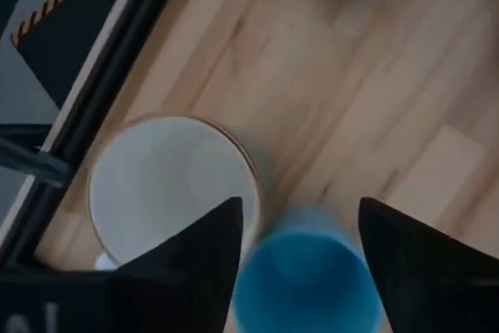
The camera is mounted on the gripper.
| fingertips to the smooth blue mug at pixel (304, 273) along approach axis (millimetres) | 118 |
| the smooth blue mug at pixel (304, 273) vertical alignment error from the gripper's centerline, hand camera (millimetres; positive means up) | -123 |
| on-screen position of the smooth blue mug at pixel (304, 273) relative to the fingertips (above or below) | below |
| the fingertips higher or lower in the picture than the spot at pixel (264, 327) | higher |
